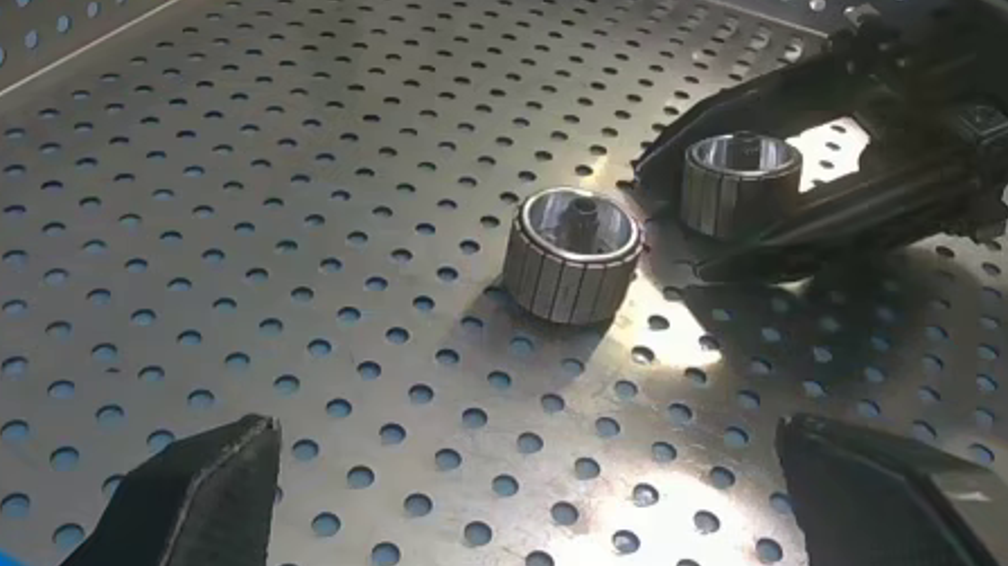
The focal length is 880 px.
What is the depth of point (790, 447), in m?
0.102
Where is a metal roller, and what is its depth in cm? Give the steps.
Position in the image: (573, 251)
Endpoints: (552, 322), (589, 192)
Apparent size = √((589 − 552)² + (322 − 192)²) = 135 px
Actual size ≈ 3.6 cm
Depth = focal length × actual size ÷ apparent size = 880 × 3.6 ÷ 135 = 23.5 cm
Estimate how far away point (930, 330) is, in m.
0.262
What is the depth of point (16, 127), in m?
0.286
